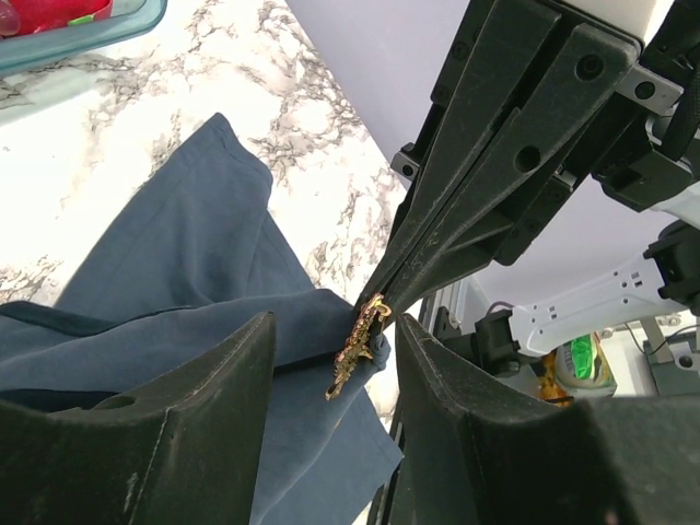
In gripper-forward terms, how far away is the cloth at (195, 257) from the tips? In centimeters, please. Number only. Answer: 15.7
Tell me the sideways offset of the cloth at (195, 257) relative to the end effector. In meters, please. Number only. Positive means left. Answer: +0.127
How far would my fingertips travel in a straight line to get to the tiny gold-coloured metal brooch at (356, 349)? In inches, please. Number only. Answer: 0.5
